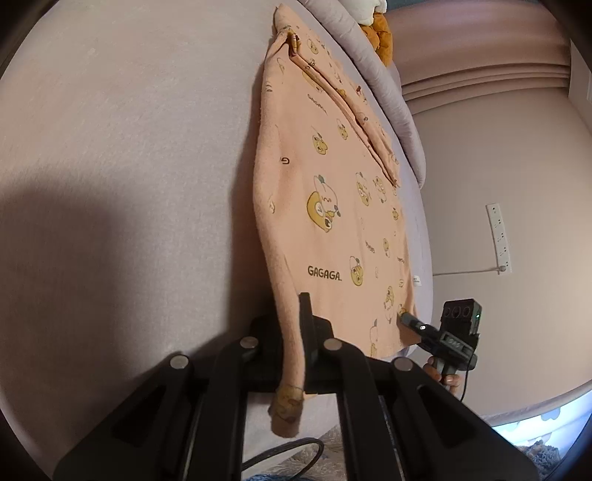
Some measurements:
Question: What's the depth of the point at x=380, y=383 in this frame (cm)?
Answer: Looks like 7 cm.

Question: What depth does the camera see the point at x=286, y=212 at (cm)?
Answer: Maybe 13 cm.

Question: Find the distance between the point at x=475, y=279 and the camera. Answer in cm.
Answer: Close to 97 cm.

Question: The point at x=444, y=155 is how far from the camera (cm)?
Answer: I'd estimate 122 cm.

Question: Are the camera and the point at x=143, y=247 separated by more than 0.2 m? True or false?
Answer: false

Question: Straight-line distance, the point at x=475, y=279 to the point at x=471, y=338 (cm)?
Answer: Close to 103 cm.

